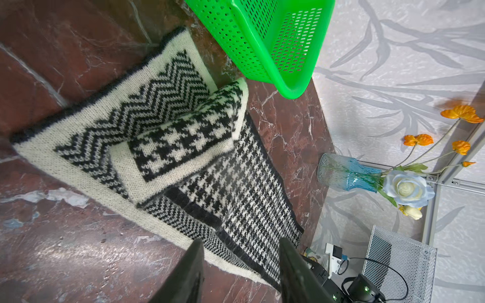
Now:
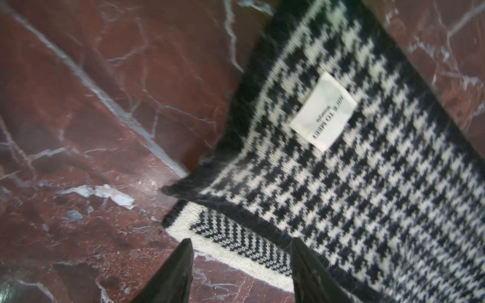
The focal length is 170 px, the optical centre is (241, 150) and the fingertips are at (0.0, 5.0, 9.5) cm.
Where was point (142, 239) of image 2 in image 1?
[90, 235]
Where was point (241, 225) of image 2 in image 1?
[170, 200]
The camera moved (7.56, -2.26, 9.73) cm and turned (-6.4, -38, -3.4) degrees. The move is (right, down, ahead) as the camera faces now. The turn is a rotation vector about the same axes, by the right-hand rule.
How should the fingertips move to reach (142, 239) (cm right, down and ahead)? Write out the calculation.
In image 1: (90, 235)
Lens distortion: small
Without the rotation = (90, 235) rotated by (6.4, 38, 3.4) degrees = (230, 191)
Parallax in x = 230 - 142 = 88 px
Pixels from centre = 230 - 241 = -11 px
Depth = (focal length * move right - pixels from centre * move ahead) / parallax = (170 * 7.56 - (-11) * 9.73) / 88 = (1285.2 - (-107.03)) / 88 = 1392.23 / 88 = 15.8 cm
Right of the camera ≈ -9.1 cm
Down from the camera ≈ 7.8 cm
Offset = (right, down, depth) - fingertips = (-9.1, 7.8, 15.8) - (0.0, 5.0, 9.5) = (-9.1, 2.8, 6.3) cm
Would closing now pinch that exact spot? no
